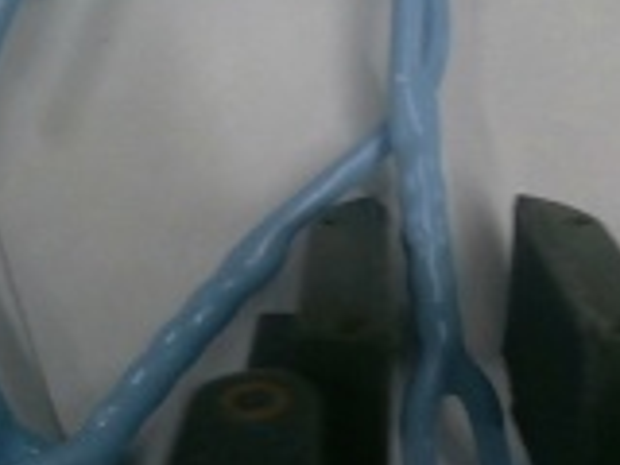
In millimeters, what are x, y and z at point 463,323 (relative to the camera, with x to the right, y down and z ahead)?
(20, 12, 107)

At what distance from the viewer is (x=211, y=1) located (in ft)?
0.382

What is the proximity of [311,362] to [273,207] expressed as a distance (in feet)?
0.146

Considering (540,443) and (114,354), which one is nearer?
(540,443)

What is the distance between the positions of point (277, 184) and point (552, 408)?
0.165ft

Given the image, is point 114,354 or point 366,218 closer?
point 366,218

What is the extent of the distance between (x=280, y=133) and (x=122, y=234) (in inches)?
0.98

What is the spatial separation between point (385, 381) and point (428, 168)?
0.030 metres

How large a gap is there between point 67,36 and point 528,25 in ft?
0.207

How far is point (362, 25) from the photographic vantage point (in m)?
0.116

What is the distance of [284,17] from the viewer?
11.6 cm

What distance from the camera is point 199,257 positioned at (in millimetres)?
112

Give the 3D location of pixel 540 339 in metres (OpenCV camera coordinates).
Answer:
(0.023, 0.010, 0.081)

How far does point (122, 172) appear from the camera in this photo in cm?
11.3

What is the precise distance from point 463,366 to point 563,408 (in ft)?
0.076

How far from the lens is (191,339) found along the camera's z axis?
0.346 feet

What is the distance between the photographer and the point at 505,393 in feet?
0.355

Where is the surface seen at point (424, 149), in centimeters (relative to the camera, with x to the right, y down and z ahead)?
(1.3, -1.0, 9.6)

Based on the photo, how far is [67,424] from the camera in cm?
11.0

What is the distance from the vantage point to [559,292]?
7.6 cm
